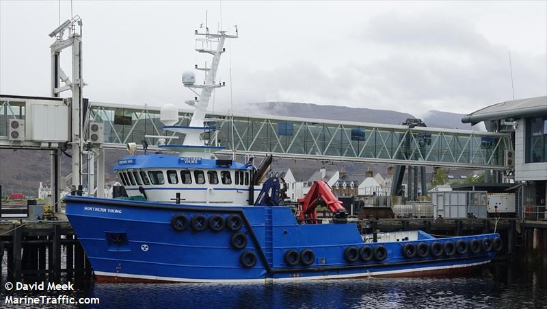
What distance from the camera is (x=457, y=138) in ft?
160

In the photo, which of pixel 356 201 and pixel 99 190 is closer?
pixel 99 190

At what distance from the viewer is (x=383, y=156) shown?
4662 cm

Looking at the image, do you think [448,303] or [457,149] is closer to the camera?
[448,303]

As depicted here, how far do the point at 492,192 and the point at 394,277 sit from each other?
1585cm

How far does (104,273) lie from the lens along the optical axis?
28250 mm

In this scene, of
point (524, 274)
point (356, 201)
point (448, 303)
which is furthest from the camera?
point (356, 201)

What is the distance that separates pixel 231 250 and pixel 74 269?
7623 millimetres

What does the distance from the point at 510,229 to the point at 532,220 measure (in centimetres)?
134

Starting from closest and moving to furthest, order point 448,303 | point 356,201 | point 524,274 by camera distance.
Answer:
point 448,303 < point 524,274 < point 356,201

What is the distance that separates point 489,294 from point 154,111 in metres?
20.6

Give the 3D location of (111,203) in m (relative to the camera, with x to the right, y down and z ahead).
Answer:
(-6.10, 1.85, 27.64)

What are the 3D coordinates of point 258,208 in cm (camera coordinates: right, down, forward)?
(-61, 216, 2939)

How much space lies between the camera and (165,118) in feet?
101

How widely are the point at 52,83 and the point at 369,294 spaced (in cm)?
1973

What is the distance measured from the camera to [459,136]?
48.6m

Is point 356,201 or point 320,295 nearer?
point 320,295

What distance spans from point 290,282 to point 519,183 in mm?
20341

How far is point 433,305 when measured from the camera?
26.5m

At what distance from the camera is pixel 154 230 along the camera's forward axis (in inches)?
1094

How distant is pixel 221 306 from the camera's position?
990 inches

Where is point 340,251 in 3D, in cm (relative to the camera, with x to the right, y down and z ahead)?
(283, 412, 3119)

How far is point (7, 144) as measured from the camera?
35219 mm
